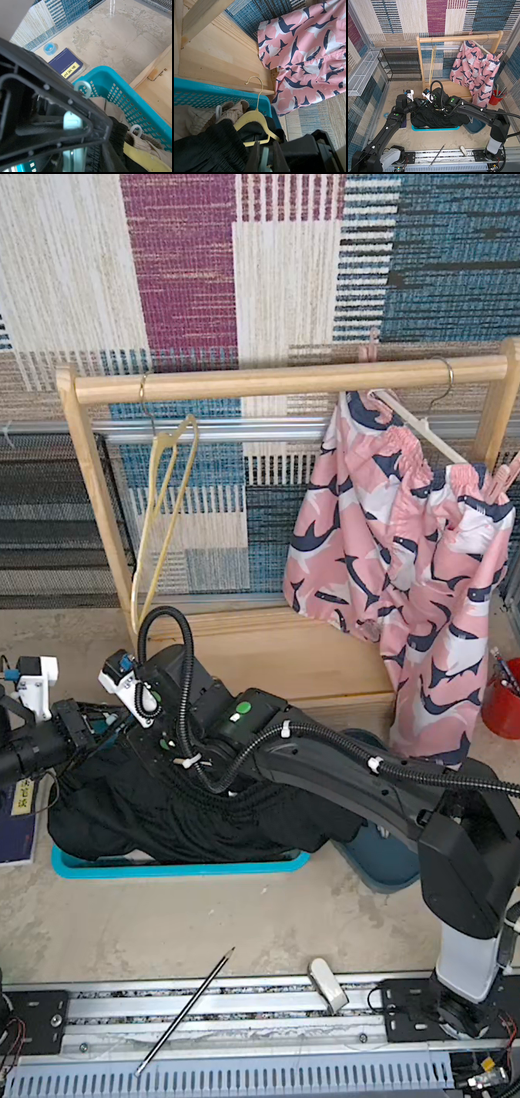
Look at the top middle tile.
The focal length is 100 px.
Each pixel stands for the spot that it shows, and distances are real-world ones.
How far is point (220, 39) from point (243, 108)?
0.771 ft

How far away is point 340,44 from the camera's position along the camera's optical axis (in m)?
0.344

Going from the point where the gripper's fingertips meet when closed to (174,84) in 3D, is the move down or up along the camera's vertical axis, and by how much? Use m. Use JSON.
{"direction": "up", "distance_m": 0.051}

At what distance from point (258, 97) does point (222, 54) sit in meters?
0.180

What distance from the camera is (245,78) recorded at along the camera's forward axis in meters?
0.404

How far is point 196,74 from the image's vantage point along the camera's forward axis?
0.840 ft

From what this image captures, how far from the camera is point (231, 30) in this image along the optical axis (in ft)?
1.240

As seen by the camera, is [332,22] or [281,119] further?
[281,119]

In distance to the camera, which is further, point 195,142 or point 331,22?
point 331,22

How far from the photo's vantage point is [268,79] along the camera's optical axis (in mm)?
560

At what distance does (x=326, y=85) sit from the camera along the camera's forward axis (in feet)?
1.284

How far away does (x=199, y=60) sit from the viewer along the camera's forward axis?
268mm

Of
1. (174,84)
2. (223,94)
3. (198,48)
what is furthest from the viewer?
(198,48)

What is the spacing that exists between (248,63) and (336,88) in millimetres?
386

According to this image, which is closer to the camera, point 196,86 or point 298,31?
point 196,86

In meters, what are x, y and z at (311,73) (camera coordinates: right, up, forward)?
(0.232, 0.052, 0.416)

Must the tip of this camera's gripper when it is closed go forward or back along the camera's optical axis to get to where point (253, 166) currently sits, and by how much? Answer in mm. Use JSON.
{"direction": "back", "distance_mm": 39}

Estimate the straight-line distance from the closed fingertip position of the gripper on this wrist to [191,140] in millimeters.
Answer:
116

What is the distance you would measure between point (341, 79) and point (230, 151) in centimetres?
44.6

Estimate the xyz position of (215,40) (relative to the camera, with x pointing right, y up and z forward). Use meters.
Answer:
(-0.140, 0.136, 0.318)

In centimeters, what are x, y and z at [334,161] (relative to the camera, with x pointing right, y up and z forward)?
(8.4, -8.0, 10.4)

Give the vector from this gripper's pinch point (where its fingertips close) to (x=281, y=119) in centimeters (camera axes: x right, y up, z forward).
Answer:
(13.0, -15.4, 52.6)

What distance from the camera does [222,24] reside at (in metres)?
0.345

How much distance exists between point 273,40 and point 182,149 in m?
0.448

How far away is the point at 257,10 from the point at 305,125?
69.0 cm

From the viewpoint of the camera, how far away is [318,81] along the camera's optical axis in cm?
40.8

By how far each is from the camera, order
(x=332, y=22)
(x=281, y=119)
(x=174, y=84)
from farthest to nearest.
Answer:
1. (x=281, y=119)
2. (x=332, y=22)
3. (x=174, y=84)
